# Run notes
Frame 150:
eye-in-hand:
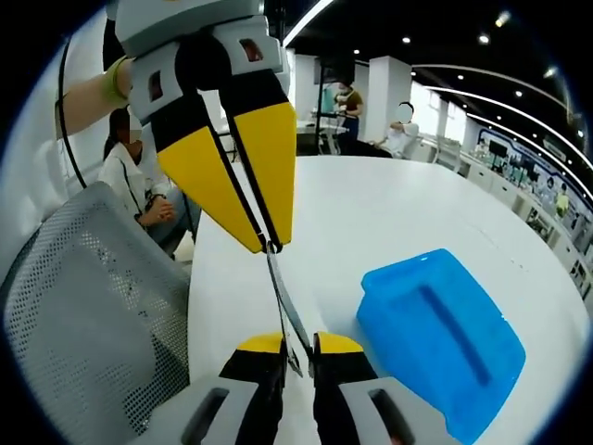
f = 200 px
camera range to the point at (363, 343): 14.8 centimetres
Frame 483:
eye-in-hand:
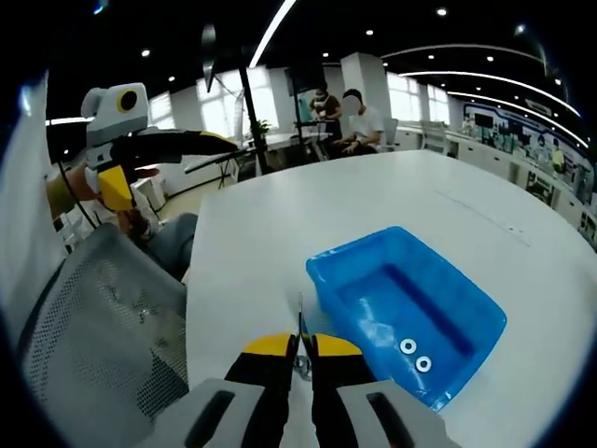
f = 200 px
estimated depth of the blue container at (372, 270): 22.1 centimetres
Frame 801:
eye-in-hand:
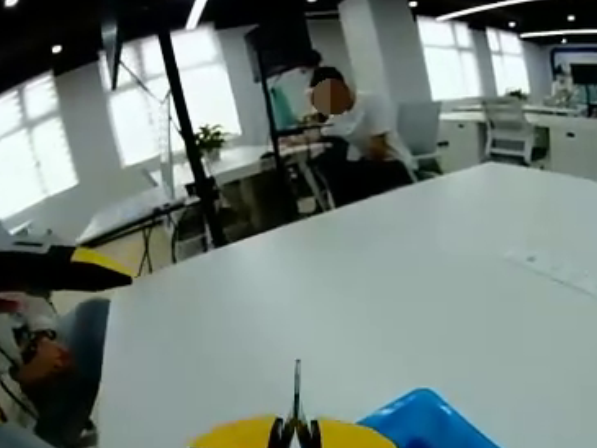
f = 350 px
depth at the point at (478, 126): 259.1 centimetres
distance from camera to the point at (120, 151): 374.1 centimetres
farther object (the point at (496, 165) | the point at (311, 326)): the point at (496, 165)
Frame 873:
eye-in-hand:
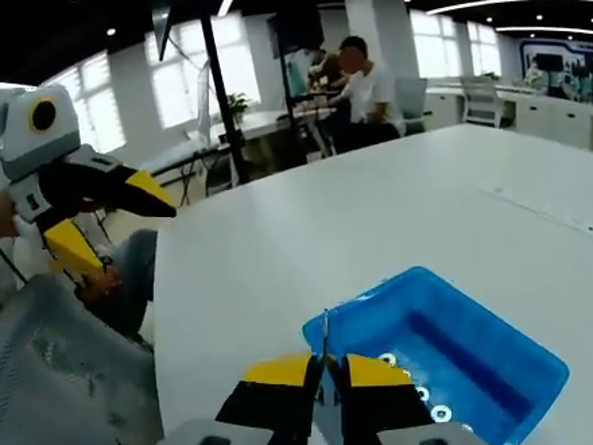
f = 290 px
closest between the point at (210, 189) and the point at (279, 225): the point at (279, 225)
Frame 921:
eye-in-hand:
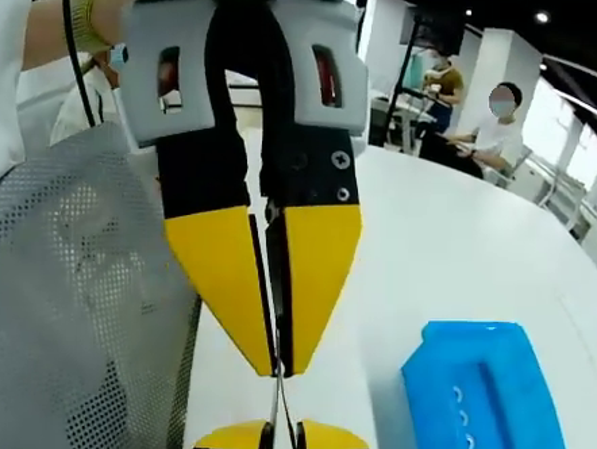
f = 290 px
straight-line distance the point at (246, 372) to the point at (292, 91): 17.4 centimetres
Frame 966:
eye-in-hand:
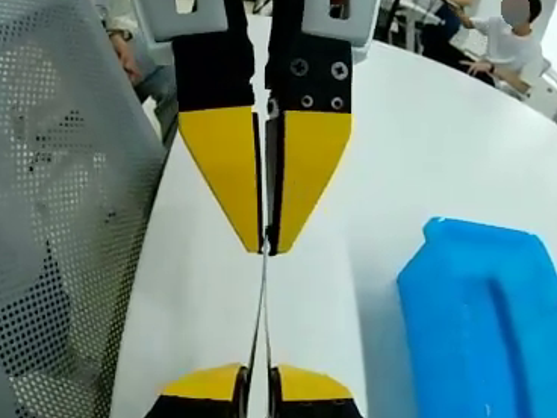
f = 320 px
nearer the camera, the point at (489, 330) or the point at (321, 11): the point at (321, 11)
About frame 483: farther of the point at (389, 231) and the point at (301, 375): the point at (389, 231)
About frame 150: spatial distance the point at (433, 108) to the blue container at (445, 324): 596.6 centimetres
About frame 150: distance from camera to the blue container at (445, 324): 14.9 centimetres
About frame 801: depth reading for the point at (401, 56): 338.6 centimetres
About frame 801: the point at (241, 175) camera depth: 206.2 centimetres
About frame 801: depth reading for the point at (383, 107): 196.4 centimetres
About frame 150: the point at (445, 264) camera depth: 16.7 centimetres
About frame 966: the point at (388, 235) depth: 22.3 centimetres
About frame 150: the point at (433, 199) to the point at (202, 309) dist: 53.6 centimetres
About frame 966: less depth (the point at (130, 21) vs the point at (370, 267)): the point at (370, 267)
